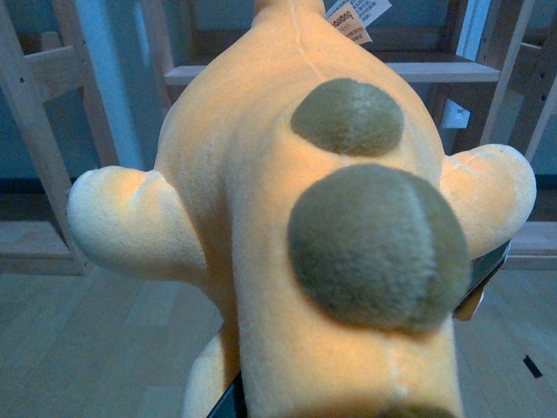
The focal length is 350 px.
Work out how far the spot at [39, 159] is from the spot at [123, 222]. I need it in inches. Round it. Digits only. 34
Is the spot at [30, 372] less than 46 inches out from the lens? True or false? True
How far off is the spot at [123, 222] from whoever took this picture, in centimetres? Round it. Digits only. 11
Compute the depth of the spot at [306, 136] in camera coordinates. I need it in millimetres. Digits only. 59
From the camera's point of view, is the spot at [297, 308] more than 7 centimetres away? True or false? False
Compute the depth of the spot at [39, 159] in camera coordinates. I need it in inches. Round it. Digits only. 31
